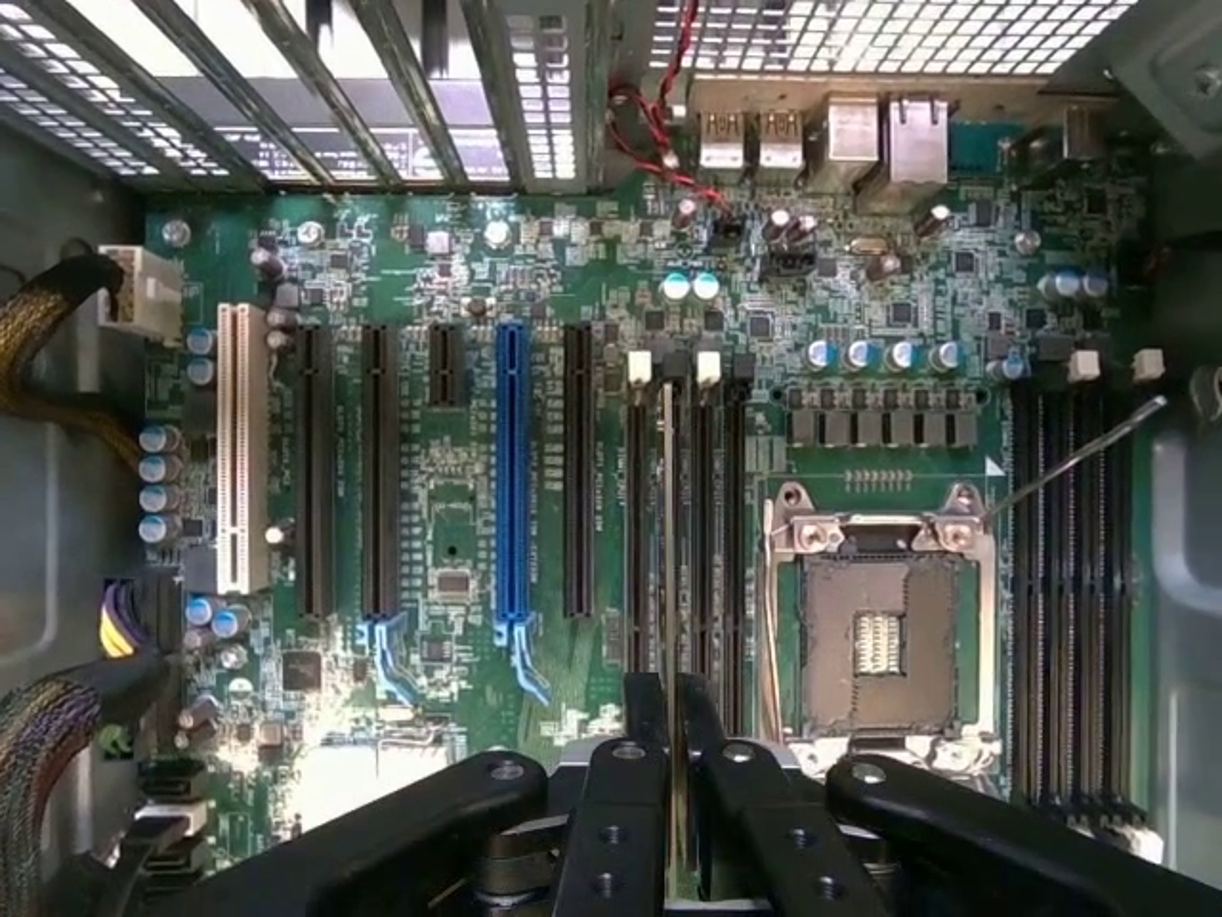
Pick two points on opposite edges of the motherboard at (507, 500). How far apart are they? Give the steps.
Actual size ≈ 30.8 cm
Endpoints: (141, 526), (1130, 457)
Size in the image = sqrt((1130 - 141)^2 + (526 - 457)^2) = 991 px
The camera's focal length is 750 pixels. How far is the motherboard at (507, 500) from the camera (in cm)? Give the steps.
Depth = focal length * actual size / size in the image = 750 * 30.8 / 991 = 23.3 cm
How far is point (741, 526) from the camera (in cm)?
23.7
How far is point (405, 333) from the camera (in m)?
0.236
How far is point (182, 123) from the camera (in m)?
0.188
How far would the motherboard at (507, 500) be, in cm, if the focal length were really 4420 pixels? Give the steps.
Depth = focal length * actual size / size in the image = 4420 * 30.8 / 991 = 137.4 cm
